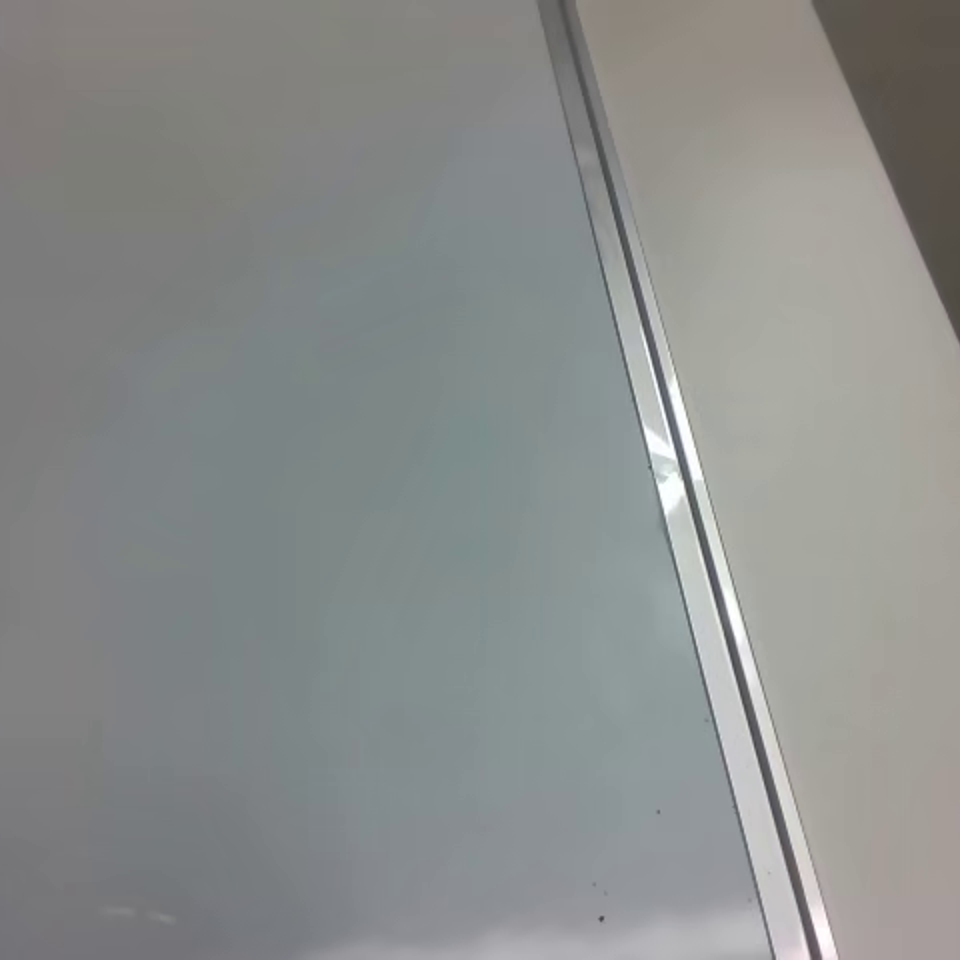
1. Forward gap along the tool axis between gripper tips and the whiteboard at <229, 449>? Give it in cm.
31.7 cm
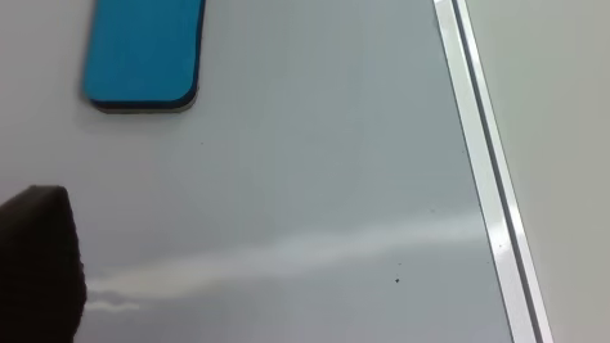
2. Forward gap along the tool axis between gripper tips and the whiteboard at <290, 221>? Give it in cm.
20.7 cm
